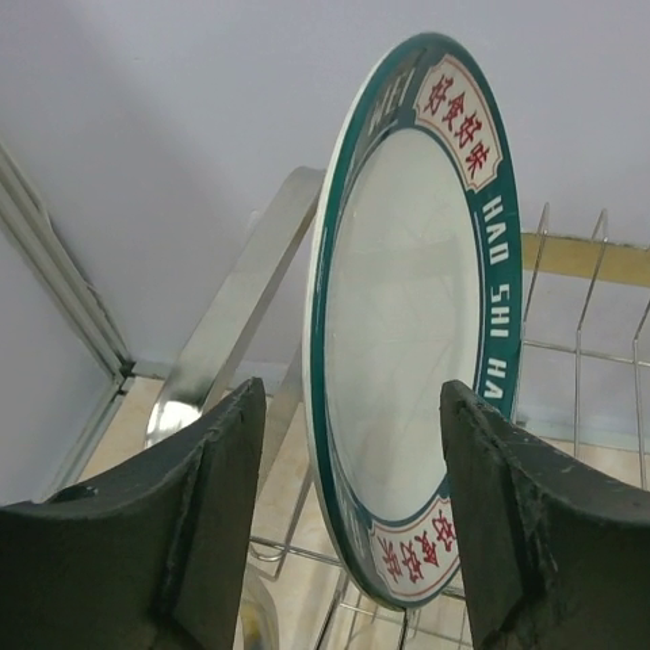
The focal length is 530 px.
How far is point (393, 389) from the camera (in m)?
0.206
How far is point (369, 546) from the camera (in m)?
0.159
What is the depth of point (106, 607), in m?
0.060
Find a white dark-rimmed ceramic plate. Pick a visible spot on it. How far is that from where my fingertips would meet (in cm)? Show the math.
Where the fingertips would meet: at (354, 394), depth ≈ 14.9 cm
White dark-rimmed ceramic plate: at (415, 280), depth ≈ 21.4 cm
Forward = object depth − fingertip depth = 21.4 − 14.9 = 6.5 cm
Right of the fingertips ≈ 2.5 cm
Down from the fingertips ≈ -3.7 cm
Straight-line distance = √(forward² + right² + down²) = √(6.5² + 2.5² + (-3.7)²) = 7.9 cm
